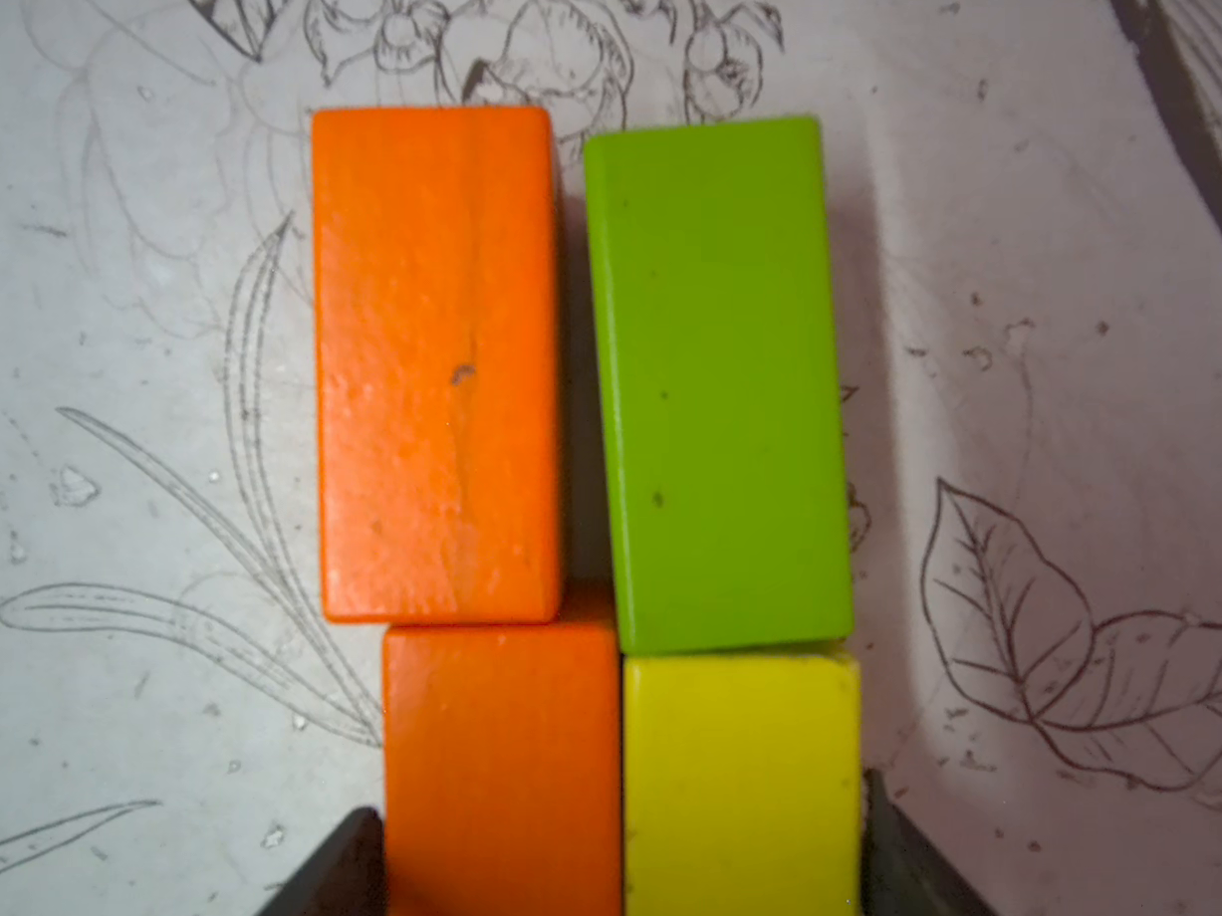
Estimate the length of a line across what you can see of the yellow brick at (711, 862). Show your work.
Physical span ≈ 2.9 cm
Opposite edges: (625, 863), (860, 862)
Apparent span = sqrt((860 - 625)^2 + (863 - 862)^2) = 235 px
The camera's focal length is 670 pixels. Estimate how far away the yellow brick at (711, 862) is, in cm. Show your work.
Distance = focal length * physical span / apparent span = 670 * 2.9 / 235 = 8.3 cm
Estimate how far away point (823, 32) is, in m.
0.11
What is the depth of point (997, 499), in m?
0.11
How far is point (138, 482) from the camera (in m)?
0.11
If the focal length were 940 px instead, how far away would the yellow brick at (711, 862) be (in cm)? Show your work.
Distance = focal length * physical span / apparent span = 940 * 2.9 / 235 = 11.6 cm
